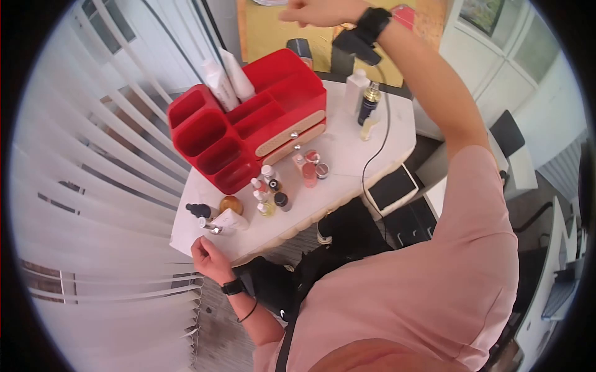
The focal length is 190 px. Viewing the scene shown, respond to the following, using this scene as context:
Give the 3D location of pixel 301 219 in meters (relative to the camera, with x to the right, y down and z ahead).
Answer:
(-0.004, 0.088, 0.492)

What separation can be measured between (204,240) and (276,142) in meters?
0.303

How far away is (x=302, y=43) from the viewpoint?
0.698 meters

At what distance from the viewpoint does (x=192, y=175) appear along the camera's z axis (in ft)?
1.701

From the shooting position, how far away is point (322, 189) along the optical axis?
1.655 ft

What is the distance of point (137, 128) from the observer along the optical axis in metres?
0.529

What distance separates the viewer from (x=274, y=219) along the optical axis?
491mm

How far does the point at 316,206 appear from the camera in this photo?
19.71 inches

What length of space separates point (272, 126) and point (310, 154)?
0.124 metres

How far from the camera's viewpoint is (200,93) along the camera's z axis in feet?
1.095

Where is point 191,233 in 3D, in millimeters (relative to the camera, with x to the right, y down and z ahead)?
(-342, 149, 500)

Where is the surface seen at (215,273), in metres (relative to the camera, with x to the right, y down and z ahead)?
(-0.215, 0.219, 0.398)

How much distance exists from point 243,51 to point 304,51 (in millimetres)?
318

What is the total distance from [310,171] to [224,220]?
220 millimetres

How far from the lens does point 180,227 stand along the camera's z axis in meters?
0.490

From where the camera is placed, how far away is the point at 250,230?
485 mm

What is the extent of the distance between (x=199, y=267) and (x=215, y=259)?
0.167 ft
